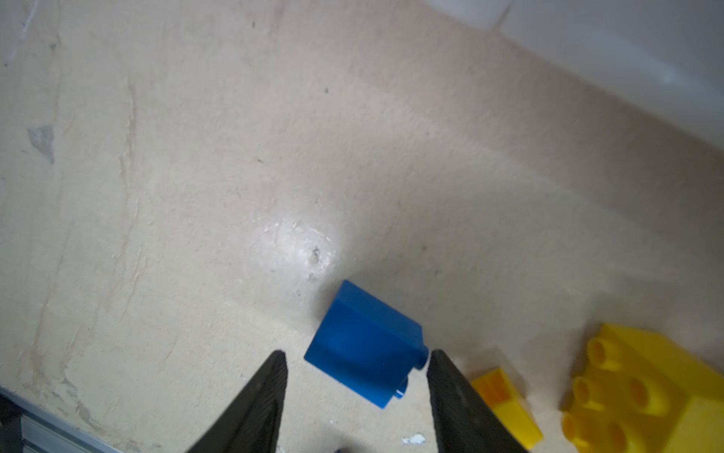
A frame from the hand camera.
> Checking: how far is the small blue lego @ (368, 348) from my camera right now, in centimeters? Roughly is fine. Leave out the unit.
10
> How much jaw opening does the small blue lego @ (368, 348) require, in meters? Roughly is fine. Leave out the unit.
0.04
